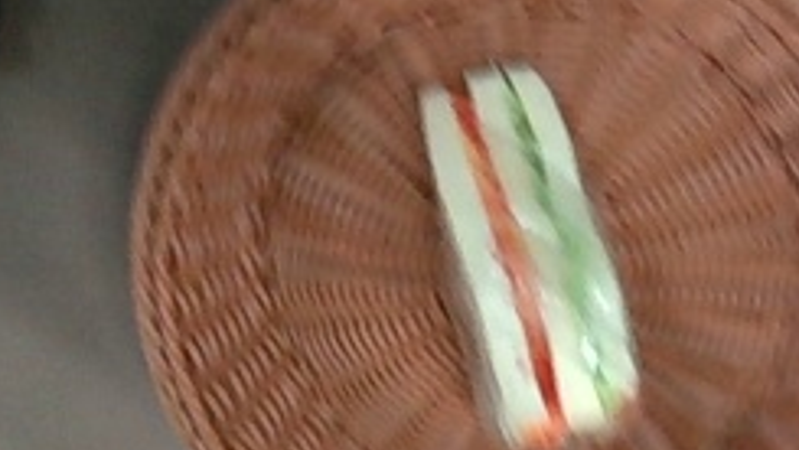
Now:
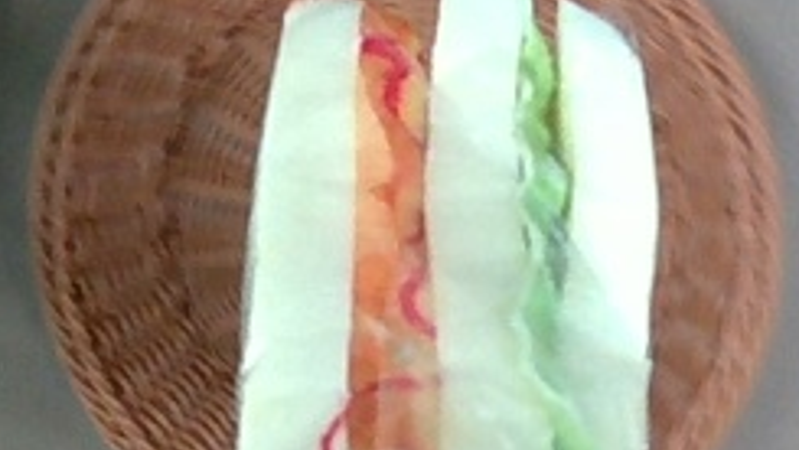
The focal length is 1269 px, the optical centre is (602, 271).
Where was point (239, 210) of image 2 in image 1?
[350, 200]
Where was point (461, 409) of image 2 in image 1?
moved
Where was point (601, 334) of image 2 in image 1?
moved
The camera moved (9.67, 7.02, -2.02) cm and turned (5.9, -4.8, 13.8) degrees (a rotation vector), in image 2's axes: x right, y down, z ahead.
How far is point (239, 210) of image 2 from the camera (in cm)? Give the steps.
Match in image 1: (350, 200)
Lens distortion: small
Without the rotation = (350, 200) rotated by (-5.9, 4.8, -13.8) degrees = (464, 379)
Parallax in x = 464 - 239 = 225 px
Pixels from centre = 464 - 602 = -138 px
Depth = (focal length · move right - pixels from centre · move ahead) / parallax = (1269 · 9.67 - (-138) · (-2.02)) / 225 = (12271.23 - 278.76) / 225 = 11992.47 / 225 = 53.3 cm
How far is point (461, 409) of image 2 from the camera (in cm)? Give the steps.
Match in image 1: it moved, so can't triangulate
Estimated depth ≈ 12.1 cm
